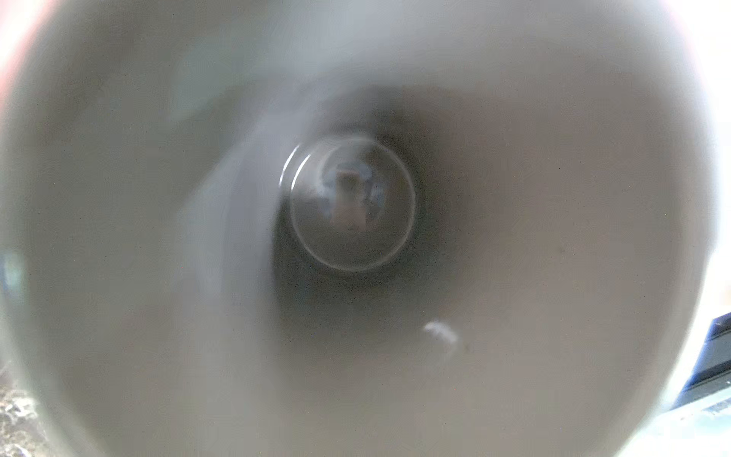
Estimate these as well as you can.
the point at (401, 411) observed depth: 71 millimeters
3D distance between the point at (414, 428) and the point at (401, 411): 5 millimeters
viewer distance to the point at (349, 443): 63 millimeters
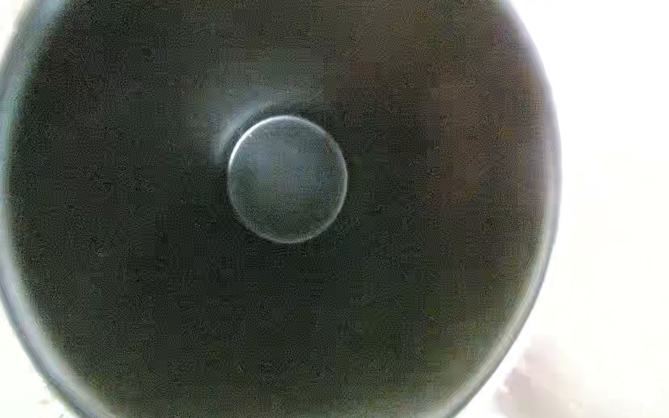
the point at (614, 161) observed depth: 181 millimeters
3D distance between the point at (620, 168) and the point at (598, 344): 119 millimeters
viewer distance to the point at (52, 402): 136 millimeters
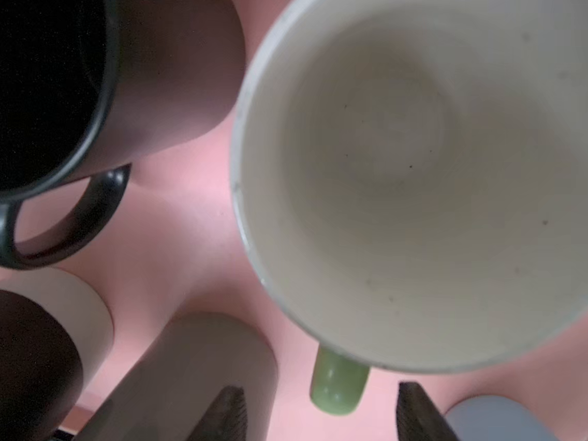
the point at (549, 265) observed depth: 76 millimeters
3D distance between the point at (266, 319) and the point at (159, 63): 146 millimeters
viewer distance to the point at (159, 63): 88 millimeters
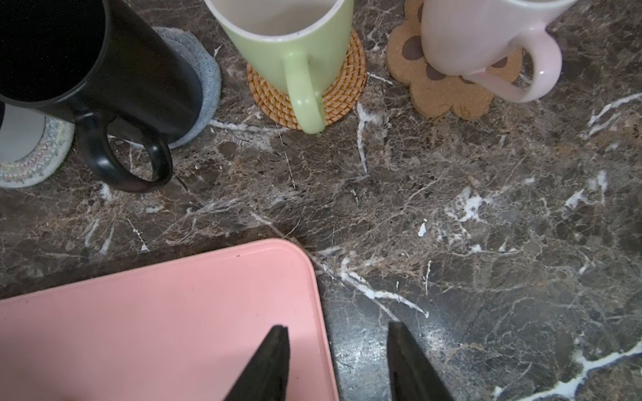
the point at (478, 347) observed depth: 227 millimeters
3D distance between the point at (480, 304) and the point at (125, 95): 297 millimeters
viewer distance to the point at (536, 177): 224 millimeters
